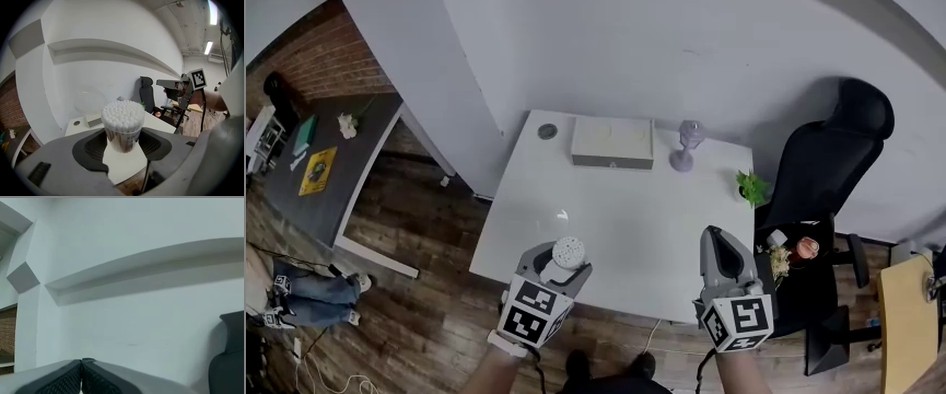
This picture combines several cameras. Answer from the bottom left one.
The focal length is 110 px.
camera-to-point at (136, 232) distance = 23.2 inches
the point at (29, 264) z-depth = 23.1 inches
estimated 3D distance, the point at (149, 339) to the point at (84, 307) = 18.3 inches
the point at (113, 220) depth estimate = 26.0 inches
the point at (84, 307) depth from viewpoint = 28.9 inches
